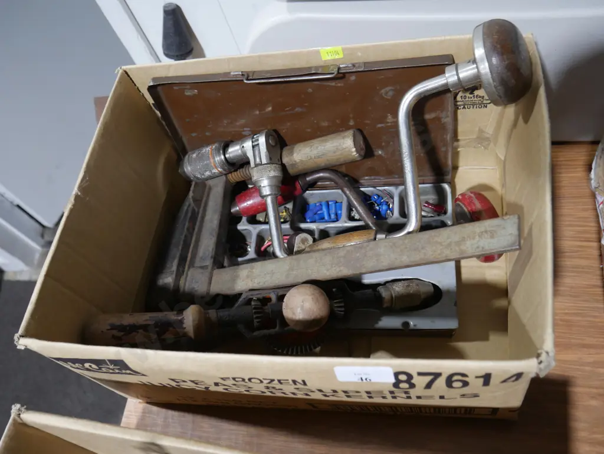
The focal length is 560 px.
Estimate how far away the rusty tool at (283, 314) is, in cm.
53.0
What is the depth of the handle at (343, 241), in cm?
54.6
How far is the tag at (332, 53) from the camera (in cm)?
54.2
